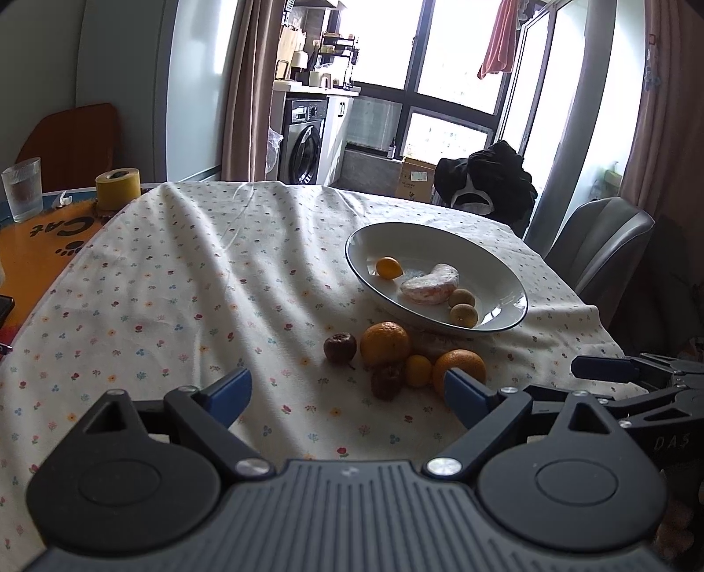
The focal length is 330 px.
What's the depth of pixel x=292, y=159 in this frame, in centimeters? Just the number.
174.7
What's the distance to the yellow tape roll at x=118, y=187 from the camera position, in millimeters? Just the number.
400
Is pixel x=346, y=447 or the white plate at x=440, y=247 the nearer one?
pixel x=346, y=447
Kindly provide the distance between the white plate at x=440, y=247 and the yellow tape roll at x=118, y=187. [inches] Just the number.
19.4
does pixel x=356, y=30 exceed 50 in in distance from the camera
yes
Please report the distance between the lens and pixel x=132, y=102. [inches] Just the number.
29.0
